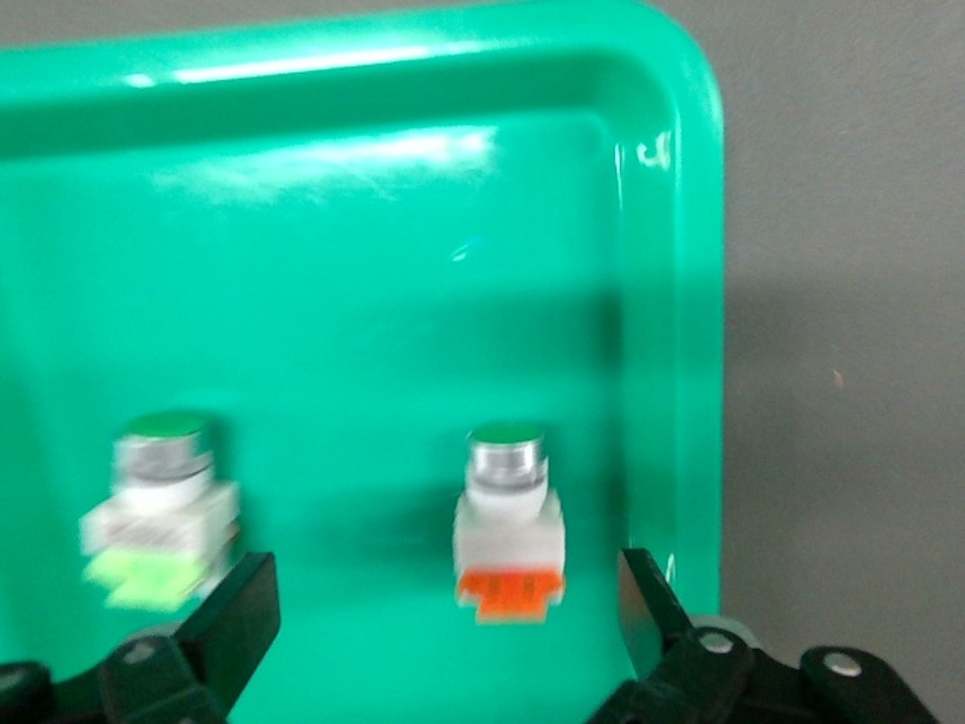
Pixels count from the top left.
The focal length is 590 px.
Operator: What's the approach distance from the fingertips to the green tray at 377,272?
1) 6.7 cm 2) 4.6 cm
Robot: 2) 4.6 cm
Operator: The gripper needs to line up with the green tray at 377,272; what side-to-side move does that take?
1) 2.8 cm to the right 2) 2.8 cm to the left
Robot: 2) 2.8 cm to the left
